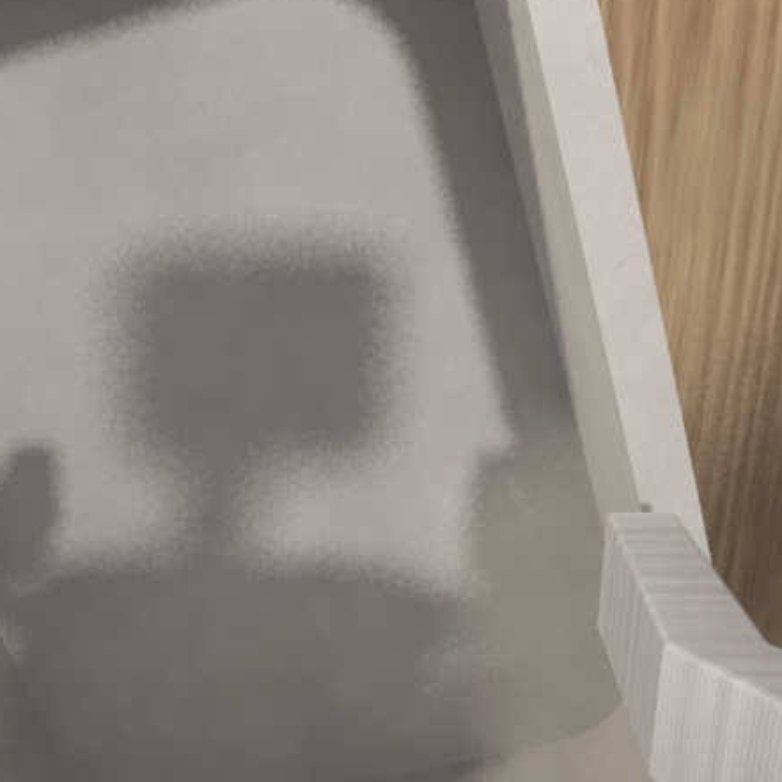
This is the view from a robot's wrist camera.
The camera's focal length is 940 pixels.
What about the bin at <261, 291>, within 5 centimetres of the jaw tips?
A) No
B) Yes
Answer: A) No
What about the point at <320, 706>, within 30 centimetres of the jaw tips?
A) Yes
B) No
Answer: A) Yes
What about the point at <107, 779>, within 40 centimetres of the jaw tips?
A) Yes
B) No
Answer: A) Yes
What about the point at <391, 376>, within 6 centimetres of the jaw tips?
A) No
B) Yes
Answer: A) No
